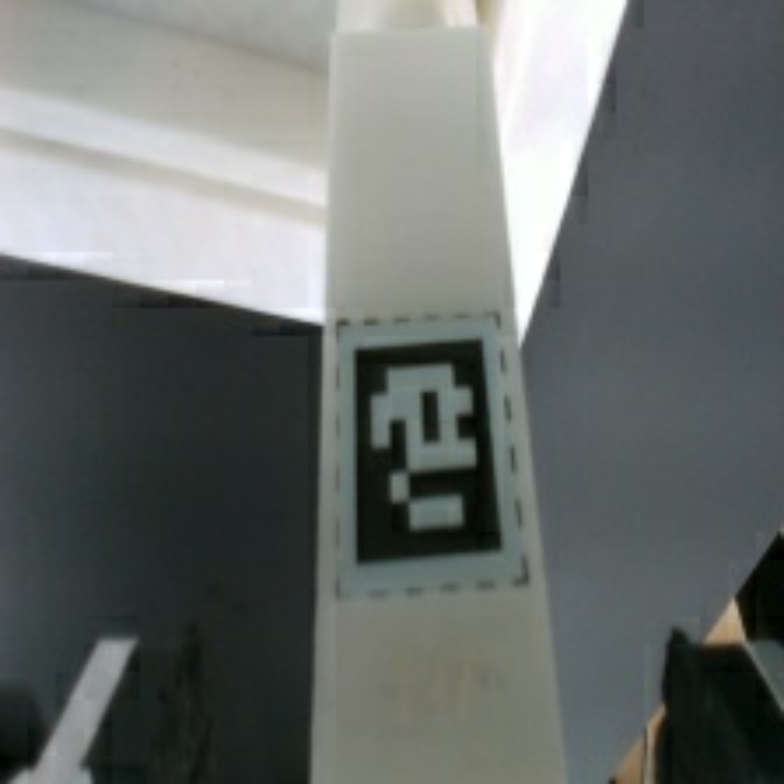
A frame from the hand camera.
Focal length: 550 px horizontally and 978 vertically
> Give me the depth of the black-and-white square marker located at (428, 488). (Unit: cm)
Around 7.9 centimeters.
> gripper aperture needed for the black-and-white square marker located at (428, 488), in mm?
Around 25 millimeters.
